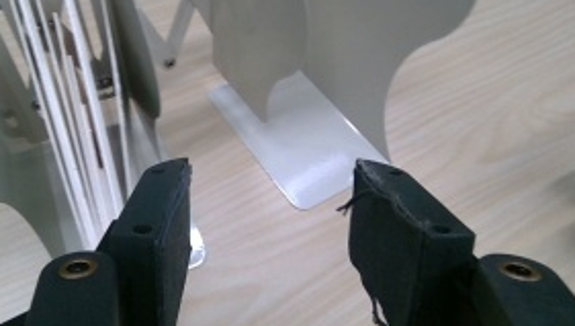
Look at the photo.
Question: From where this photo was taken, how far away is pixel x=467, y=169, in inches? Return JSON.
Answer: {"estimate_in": 13.8}

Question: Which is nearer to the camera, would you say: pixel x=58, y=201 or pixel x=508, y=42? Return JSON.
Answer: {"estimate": "pixel x=58, y=201"}

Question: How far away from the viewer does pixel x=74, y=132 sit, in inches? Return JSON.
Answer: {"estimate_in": 6.6}

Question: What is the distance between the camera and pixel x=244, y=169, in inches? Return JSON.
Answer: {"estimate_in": 12.9}

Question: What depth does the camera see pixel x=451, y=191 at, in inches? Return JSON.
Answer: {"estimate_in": 13.2}

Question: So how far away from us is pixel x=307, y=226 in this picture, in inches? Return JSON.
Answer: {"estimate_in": 11.9}

